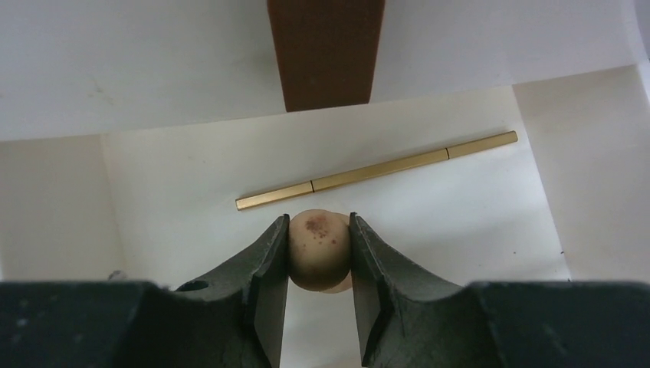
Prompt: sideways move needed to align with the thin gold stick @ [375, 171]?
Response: Probably 29 millimetres right.

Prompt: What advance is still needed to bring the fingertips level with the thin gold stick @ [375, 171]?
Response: 35 millimetres.

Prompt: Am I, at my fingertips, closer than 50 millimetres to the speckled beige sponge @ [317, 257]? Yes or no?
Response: Yes.

